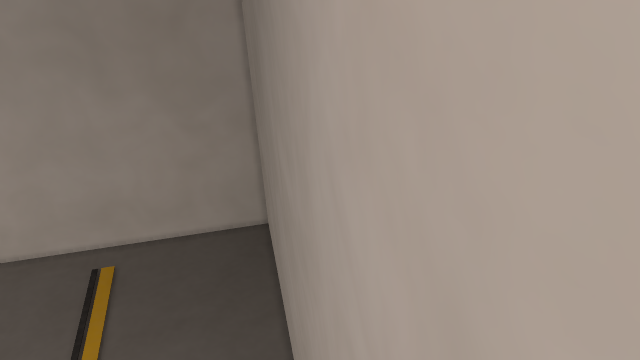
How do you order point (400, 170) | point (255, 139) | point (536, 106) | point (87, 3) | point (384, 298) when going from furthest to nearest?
point (255, 139) > point (87, 3) > point (384, 298) > point (400, 170) > point (536, 106)

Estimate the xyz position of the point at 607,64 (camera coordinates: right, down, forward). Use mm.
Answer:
(80, -32, 158)

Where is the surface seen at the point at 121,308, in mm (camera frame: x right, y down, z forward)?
(-990, 641, 2841)

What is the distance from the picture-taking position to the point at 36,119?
2817mm

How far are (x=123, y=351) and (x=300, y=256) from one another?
64.69 inches

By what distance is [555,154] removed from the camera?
0.627 ft

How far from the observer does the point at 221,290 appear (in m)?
2.92

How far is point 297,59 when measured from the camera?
0.86m

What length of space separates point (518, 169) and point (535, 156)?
15 mm

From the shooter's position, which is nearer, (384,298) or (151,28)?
(384,298)

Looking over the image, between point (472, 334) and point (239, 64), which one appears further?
point (239, 64)

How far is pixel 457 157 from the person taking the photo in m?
0.28

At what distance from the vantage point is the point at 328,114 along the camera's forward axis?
64.5 centimetres

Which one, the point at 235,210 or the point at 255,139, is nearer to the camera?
the point at 255,139

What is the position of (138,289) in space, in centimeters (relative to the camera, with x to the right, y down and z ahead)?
(-94.2, 56.8, 295.4)

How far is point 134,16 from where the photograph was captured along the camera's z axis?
2653 mm

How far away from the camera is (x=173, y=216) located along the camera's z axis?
324.9cm

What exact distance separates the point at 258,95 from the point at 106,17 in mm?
894

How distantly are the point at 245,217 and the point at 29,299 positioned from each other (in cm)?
120.2

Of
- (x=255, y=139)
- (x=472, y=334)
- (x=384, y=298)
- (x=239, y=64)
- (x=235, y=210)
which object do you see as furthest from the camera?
(x=235, y=210)

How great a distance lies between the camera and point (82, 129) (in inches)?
113.64

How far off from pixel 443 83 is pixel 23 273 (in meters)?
3.34

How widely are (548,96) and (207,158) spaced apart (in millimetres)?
2991
